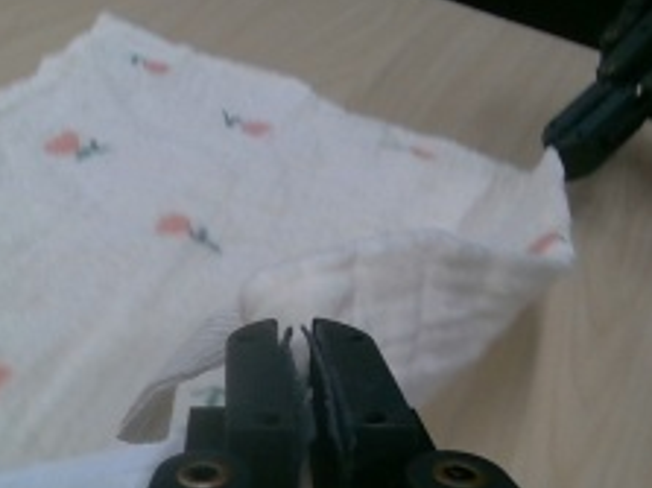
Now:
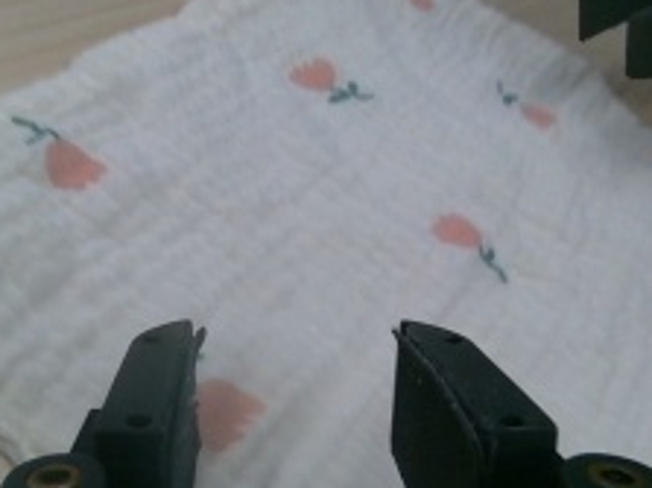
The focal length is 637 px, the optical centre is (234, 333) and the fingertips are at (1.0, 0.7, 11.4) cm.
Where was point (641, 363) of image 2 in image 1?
[325, 283]
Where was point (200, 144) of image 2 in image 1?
out of view
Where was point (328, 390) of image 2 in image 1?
[66, 351]
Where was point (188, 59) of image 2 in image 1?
out of view
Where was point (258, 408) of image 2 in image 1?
[8, 374]
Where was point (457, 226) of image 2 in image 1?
[174, 221]
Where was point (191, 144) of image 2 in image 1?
out of view
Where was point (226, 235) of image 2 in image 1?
out of view
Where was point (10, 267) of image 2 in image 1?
out of view
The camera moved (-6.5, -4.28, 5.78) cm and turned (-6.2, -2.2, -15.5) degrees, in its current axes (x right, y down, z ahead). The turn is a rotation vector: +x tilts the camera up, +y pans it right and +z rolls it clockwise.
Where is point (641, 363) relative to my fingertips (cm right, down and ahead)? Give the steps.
In image 1: (325, 283)
Lens distortion: small
With the camera's turn undone = (325, 283) rotated by (6.2, 2.2, 15.5) degrees = (371, 243)
Disparity in x = 371 - 641 = -270 px
Pixels from centre = 371 - 234 = 137 px
Depth = (focal length × move right - pixels from centre × move ahead) / disparity = (637 × (-6.5) - 137 × 5.78) / (-270) = (-4140.5 - 791.86) / (-270) = -4932.36 / (-270) = 18.3 cm
Right of the camera = (x - centre x) × depth / focal length = (641 - 234) × 18.3 / 637 = 11.7 cm
Down from the camera = (y - centre y) × depth / focal length = (363 - 333) × 18.3 / 637 = 0.9 cm
Offset = (right, down, depth) - fingertips = (11.7, 0.9, 18.3) - (1.0, 0.7, 11.4) = (10.7, 0.2, 6.9) cm
Would closing now pinch that exact spot? no
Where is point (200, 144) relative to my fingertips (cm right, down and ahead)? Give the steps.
In image 1: out of view, so can't triangulate
Estimated depth ≈ 18.3 cm
Right of the camera = (x - centre x) × depth / focal length = (200 - 234) × 18.3 / 637 = -1.0 cm
Down from the camera = (y - centre y) × depth / focal length = (144 - 333) × 18.3 / 637 = -5.4 cm
Offset = (right, down, depth) - fingertips = (-1.0, -5.4, 18.3) - (1.0, 0.7, 11.4) = (-2.0, -6.1, 6.9) cm
Would closing now pinch that exact spot? no
